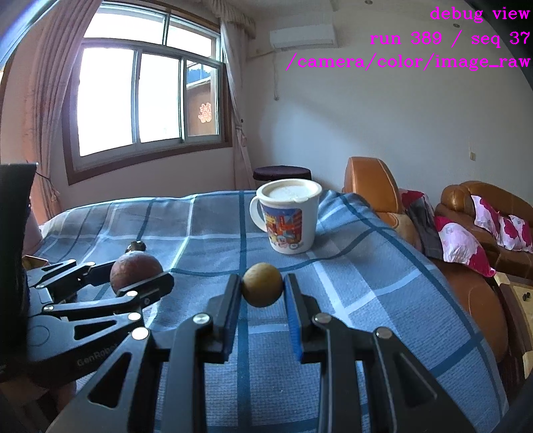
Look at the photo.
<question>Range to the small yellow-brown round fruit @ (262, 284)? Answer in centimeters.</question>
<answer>Approximately 11.3 centimeters</answer>
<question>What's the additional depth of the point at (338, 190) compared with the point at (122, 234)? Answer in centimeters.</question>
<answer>Approximately 194.2 centimeters</answer>
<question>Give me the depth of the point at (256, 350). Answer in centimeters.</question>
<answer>Approximately 16.0 centimeters</answer>
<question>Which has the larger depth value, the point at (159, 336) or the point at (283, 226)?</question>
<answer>The point at (283, 226)</answer>
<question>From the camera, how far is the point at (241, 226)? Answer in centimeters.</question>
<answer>Approximately 38.0 centimeters</answer>
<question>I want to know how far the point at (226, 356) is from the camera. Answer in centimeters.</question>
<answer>Approximately 6.7 centimeters</answer>
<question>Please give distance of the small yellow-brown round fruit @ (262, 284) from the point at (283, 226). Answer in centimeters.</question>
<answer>Approximately 18.2 centimeters</answer>
